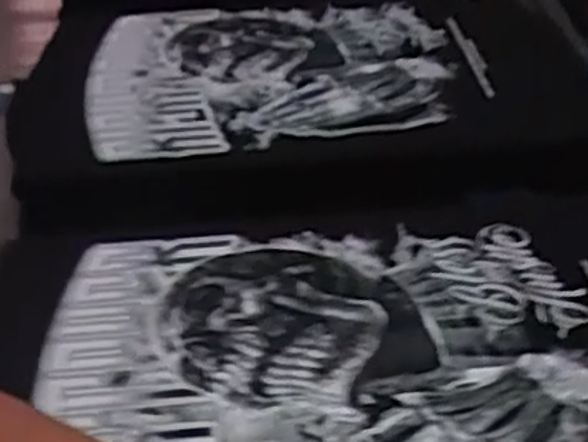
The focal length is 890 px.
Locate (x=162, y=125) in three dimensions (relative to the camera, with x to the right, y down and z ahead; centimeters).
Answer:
(-14.3, -10.3, 96.9)

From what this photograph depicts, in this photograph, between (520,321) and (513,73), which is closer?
(520,321)

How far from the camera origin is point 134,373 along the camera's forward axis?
689mm

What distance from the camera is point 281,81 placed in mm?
1006

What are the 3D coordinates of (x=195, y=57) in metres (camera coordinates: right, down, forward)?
(-0.121, -0.200, 1.092)

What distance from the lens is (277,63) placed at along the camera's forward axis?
1.07 meters

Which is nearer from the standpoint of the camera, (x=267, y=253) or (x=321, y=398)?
(x=321, y=398)

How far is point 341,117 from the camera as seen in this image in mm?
988

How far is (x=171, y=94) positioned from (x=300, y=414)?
20.27 inches

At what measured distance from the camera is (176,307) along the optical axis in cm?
74.0

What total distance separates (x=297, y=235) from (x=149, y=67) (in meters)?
0.40

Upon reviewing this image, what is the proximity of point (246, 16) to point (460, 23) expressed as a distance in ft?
0.93

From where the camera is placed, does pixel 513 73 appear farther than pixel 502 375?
Yes

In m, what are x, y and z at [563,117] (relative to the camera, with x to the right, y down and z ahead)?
(0.286, -0.110, 0.953)

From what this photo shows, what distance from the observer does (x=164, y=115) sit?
0.97 meters

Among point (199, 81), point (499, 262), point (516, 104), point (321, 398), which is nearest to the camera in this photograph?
point (321, 398)

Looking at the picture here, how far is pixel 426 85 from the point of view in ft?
3.33

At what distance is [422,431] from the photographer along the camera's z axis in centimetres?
63.2

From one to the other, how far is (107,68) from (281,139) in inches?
11.20

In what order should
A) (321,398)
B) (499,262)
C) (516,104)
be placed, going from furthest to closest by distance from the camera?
1. (516,104)
2. (499,262)
3. (321,398)

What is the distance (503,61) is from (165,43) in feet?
1.42

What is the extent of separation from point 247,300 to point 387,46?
444mm

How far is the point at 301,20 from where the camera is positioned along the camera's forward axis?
3.769 ft
